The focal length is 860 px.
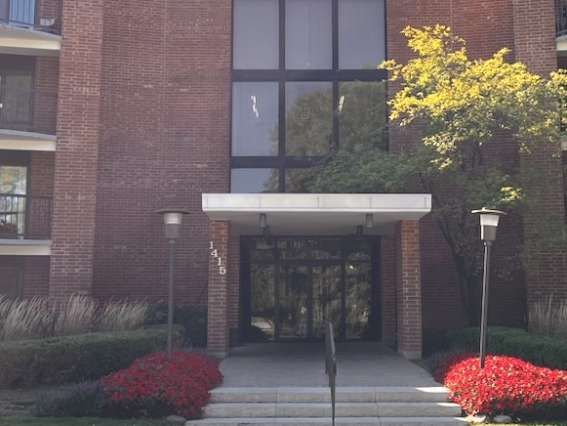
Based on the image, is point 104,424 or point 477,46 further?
point 477,46

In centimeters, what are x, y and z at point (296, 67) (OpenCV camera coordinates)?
(35, -401, 2344)

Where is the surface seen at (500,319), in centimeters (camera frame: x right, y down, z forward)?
(554, 272, 2188)

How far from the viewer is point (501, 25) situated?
22.7 metres

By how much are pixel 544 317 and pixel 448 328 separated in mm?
4153

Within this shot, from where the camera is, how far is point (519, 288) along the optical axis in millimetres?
21844

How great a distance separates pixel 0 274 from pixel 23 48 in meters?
5.72

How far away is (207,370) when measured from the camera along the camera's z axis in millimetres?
14548

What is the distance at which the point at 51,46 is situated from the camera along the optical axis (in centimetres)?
2168

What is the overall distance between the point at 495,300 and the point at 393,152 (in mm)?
4567

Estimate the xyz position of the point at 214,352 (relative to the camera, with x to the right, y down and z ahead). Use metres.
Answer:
(-1.45, 2.92, 18.45)

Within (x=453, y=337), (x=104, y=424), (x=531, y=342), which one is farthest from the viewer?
(x=453, y=337)

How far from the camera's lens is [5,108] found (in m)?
22.2

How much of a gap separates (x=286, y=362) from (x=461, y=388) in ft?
16.8

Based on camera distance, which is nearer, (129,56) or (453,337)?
(453,337)

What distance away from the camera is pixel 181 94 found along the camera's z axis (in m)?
23.3

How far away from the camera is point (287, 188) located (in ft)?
74.6

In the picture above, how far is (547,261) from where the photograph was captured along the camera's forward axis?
20563 mm

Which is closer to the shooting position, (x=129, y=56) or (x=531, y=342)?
(x=531, y=342)

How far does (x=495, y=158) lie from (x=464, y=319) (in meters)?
4.21

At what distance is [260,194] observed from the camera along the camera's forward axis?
16.4 meters

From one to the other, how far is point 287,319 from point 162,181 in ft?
16.3

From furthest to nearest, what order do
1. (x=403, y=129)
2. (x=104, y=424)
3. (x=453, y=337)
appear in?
(x=403, y=129) > (x=453, y=337) > (x=104, y=424)
